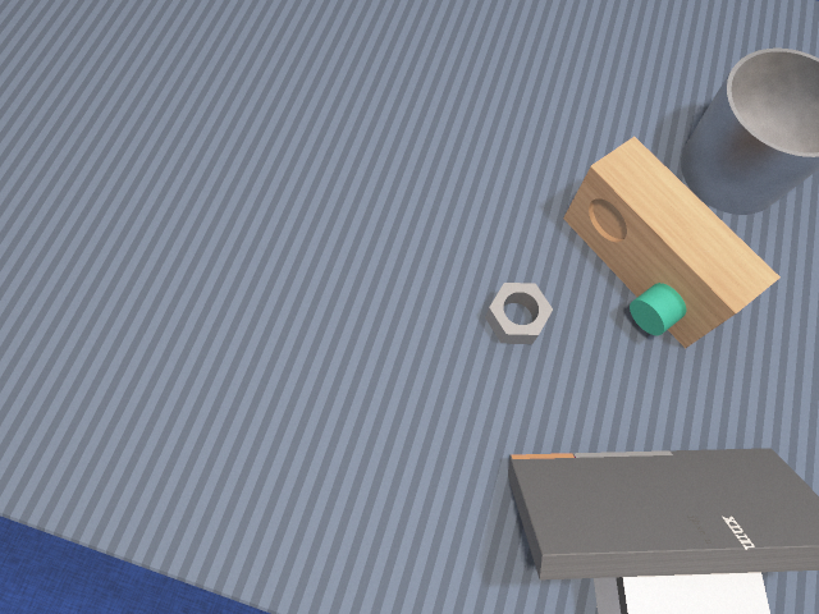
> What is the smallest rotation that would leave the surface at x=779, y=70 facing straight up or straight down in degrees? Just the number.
87
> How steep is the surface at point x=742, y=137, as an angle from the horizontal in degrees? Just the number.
89
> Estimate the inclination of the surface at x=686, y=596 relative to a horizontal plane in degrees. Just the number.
0
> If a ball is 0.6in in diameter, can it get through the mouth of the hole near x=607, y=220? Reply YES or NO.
YES
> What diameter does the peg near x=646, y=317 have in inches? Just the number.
1.2
